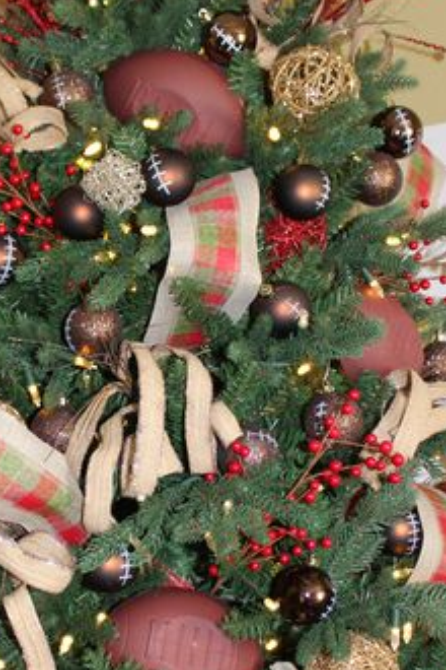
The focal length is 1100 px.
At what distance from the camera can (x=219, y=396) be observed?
1.04 m

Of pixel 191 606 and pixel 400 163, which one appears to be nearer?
pixel 191 606

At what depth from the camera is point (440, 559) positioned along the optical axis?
1.07 metres

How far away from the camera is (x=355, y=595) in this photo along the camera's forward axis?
40.3 inches

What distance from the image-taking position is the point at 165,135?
3.62ft

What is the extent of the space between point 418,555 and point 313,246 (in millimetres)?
327

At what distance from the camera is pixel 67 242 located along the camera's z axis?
1.10 m

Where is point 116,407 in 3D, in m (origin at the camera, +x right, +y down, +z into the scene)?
(-0.10, 0.07, 1.07)

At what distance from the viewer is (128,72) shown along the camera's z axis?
1.13 meters

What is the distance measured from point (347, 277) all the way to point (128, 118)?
27 cm

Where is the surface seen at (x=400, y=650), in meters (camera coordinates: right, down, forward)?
(0.18, 0.32, 1.10)

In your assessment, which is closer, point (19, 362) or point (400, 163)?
point (19, 362)

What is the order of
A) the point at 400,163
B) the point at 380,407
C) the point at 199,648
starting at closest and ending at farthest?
1. the point at 199,648
2. the point at 380,407
3. the point at 400,163

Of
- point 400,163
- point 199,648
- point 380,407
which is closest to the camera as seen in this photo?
point 199,648

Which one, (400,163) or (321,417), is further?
(400,163)

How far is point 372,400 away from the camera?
1.11 m

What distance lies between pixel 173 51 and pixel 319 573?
0.55 metres

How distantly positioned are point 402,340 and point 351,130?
215 mm

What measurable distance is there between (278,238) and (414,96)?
801 millimetres

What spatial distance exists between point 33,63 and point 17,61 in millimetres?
34

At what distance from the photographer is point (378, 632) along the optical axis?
3.30 feet

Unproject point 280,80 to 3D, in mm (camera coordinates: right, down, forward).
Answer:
(57, -254, 1147)

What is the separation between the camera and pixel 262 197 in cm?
116
